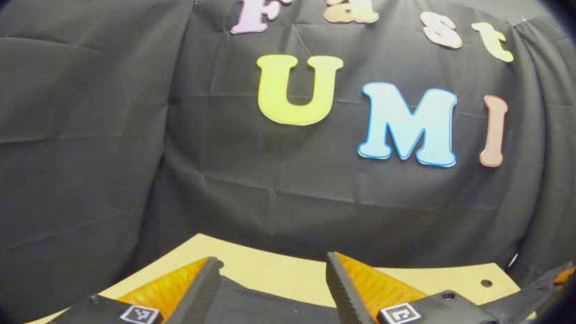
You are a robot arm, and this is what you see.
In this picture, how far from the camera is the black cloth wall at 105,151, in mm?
799
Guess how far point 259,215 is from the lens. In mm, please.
948
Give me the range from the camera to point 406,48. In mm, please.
739
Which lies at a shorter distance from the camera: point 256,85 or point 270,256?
point 270,256
